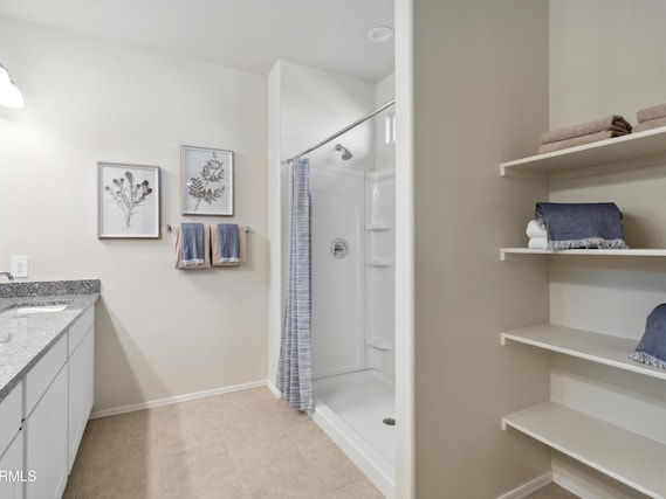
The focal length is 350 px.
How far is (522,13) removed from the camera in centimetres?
178

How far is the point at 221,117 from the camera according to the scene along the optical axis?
113 inches

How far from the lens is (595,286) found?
5.53 feet

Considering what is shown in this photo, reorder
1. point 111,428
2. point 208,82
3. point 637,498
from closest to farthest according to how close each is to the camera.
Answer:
1. point 637,498
2. point 111,428
3. point 208,82

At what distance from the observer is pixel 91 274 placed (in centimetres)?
247

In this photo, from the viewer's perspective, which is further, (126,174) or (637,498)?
(126,174)

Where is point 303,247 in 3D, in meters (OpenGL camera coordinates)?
(-0.21, 0.02, -2.52)

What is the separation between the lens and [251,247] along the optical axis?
3.01 metres

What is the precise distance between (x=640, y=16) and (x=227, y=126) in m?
2.58

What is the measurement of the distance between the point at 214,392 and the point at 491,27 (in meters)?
3.06

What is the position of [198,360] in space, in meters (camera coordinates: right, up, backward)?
(-1.09, -0.90, -2.82)

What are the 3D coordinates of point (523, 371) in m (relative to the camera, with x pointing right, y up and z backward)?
(0.94, -0.60, -1.76)

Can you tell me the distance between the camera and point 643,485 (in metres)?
1.25

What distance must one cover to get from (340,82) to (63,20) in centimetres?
200

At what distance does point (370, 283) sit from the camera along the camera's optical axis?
326 cm

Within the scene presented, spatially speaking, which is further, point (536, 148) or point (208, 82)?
point (208, 82)

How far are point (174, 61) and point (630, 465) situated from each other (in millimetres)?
3558

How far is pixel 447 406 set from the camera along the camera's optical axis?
153 centimetres

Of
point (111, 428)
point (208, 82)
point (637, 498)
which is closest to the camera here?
point (637, 498)

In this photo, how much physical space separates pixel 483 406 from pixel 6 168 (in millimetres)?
3139

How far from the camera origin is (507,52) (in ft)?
5.65

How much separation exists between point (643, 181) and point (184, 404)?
3123 mm
